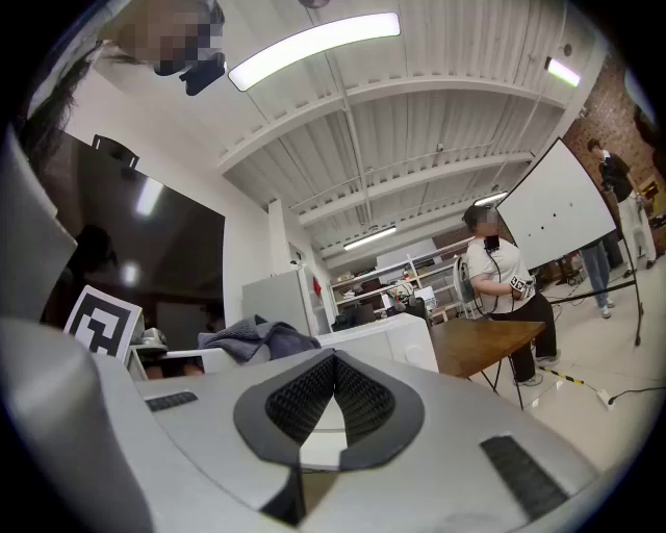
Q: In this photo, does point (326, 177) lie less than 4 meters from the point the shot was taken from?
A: Yes.
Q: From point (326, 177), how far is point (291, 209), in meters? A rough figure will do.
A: Straight-line distance, point (326, 177) to point (291, 209): 0.77 meters.
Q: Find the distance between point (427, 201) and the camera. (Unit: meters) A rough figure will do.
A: The estimated depth of point (427, 201) from the camera is 3.16 meters.
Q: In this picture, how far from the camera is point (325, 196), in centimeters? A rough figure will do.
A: The camera sees point (325, 196) at a depth of 241 centimeters.
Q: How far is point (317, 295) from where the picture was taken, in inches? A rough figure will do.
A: Along the camera's viewing axis, point (317, 295) is 51 inches out.
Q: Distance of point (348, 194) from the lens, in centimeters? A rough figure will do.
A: The z-distance from the camera to point (348, 194) is 249 centimeters.
